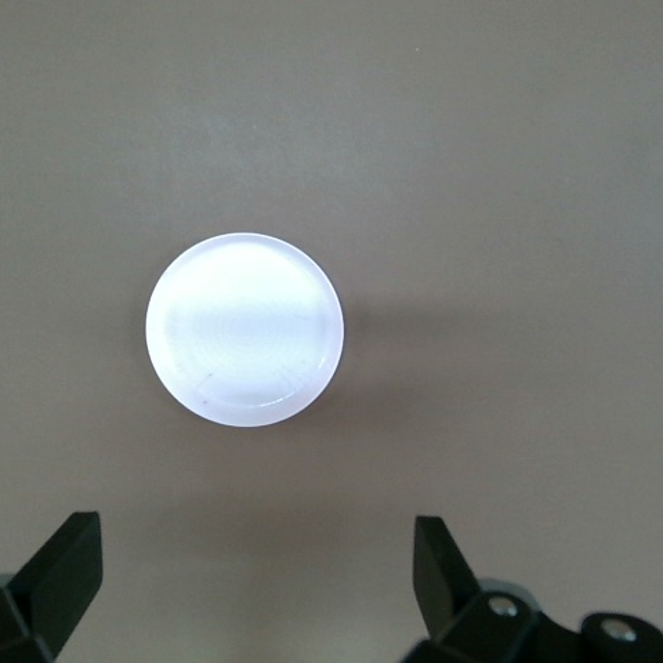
Would a 50 cm slot accommodate the plate near (243, 328) widthwise?
A) No B) Yes
-> B)
What depth does the camera see the plate near (243, 328) at?
A) 35.9 cm B) 51.0 cm
-> B)
